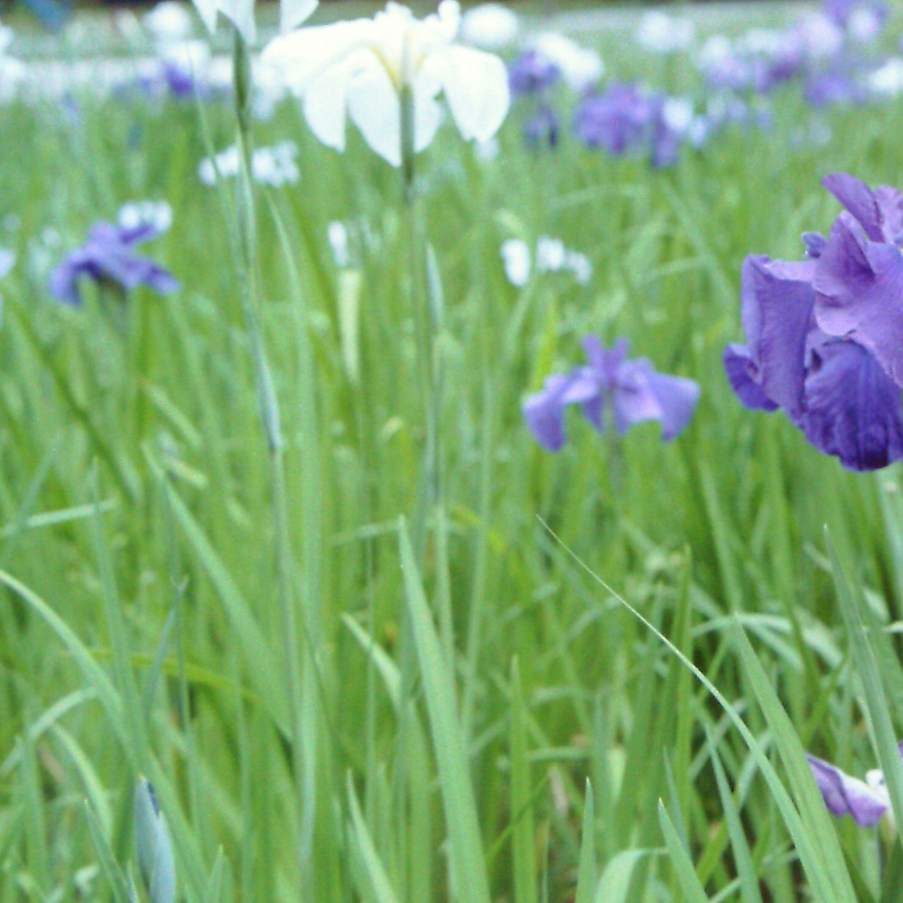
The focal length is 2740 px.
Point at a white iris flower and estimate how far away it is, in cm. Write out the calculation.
Position in the image: (392, 77)
Edges: (264, 67), (510, 90)
Span in pixels = √((510 - 264)² + (90 - 67)²) = 247 px
True span ≈ 13.3 cm
Depth = focal length · true span / span in pixels = 2740 · 13.3 / 247 = 147.5 cm
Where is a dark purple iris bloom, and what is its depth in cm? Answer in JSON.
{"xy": [881, 318], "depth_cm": 134.5}
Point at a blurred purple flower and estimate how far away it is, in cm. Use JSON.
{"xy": [881, 798], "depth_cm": 141.2}
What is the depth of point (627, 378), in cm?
165.7
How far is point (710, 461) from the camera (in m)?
1.733
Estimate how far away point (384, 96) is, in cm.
147.9
